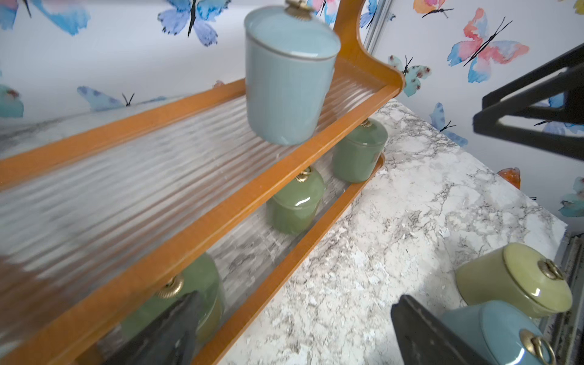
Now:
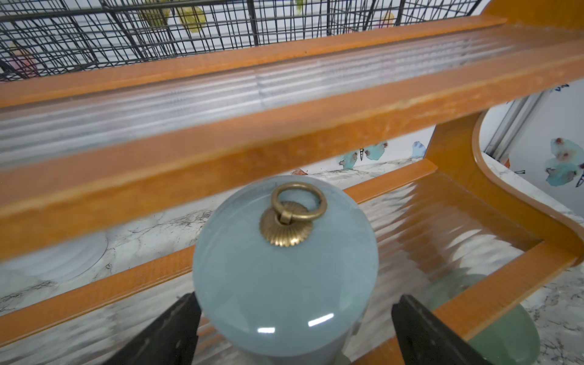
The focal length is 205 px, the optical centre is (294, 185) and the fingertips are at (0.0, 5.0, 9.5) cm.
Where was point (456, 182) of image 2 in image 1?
[348, 62]
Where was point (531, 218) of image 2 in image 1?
[381, 74]
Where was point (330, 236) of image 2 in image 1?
[316, 25]
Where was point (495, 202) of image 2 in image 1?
[367, 69]
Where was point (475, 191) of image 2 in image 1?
[358, 65]
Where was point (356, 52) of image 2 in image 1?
out of view
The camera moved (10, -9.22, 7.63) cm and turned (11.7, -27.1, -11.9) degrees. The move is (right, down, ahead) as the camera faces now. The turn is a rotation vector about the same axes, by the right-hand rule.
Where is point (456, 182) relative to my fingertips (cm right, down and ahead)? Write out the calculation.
Same point in image 1: (348, 62)
Lens distortion: small, but non-square pixels can throw off triangulation
Depth by eye: about 22.7 cm
Right of the camera = (x - centre x) * depth / focal length = (456 - 294) * 22.7 / 205 = 17.9 cm
Down from the camera = (y - centre y) * depth / focal length = (182 - 185) * 22.7 / 205 = -0.3 cm
Offset = (right, down, depth) - fingertips = (17.9, -0.3, 22.7) - (0.0, 5.0, 9.5) = (17.9, -5.3, 13.2) cm
Would closing now pinch that exact spot? no
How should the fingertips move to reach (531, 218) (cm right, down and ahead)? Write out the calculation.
Same point in image 1: (381, 74)
Lens distortion: small, but non-square pixels can throw off triangulation
Depth by eye: about 17.5 cm
Right of the camera: about 20.3 cm
Down from the camera: about 2.6 cm
Offset = (right, down, depth) - fingertips = (20.3, 2.6, 17.5) - (0.0, 5.0, 9.5) = (20.3, -2.4, 8.0) cm
Would closing now pinch that exact spot? no
